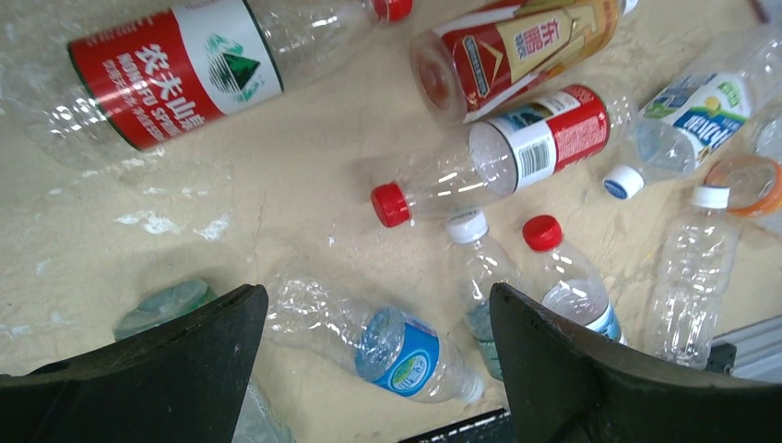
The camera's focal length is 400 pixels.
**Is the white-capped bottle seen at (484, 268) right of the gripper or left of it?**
right

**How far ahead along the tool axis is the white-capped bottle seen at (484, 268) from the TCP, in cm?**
11.0 centimeters

